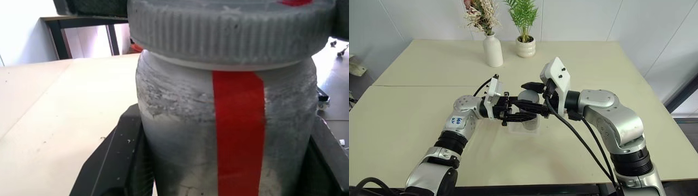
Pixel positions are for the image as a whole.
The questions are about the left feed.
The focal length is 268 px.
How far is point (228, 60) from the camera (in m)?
0.051
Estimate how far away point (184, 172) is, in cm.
6.4
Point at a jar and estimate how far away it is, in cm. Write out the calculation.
Position in the image: (226, 158)
Edges: (141, 114), (313, 114)
Apparent size = 313 - 141 = 172 px
Real size ≈ 4.1 cm
Depth = focal length · real size / apparent size = 268 · 4.1 / 172 = 6.4 cm
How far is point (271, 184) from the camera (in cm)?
6.4
